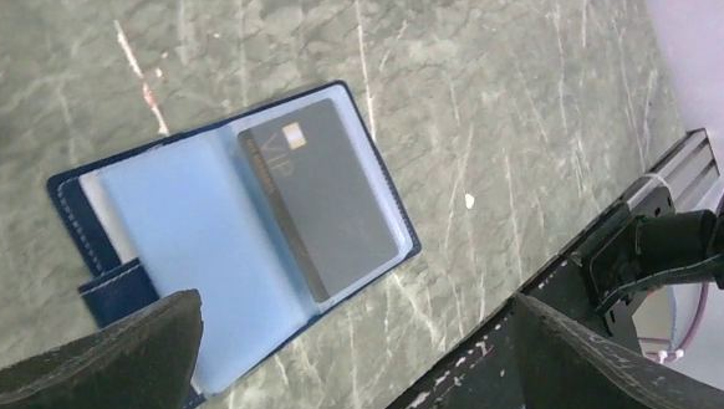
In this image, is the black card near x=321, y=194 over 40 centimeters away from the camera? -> No.
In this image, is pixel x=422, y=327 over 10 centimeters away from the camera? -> Yes.
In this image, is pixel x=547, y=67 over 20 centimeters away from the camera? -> Yes.
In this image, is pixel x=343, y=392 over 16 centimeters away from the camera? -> Yes.
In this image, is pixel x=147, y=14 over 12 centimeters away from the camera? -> Yes.
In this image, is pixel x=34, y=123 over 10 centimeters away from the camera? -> Yes.
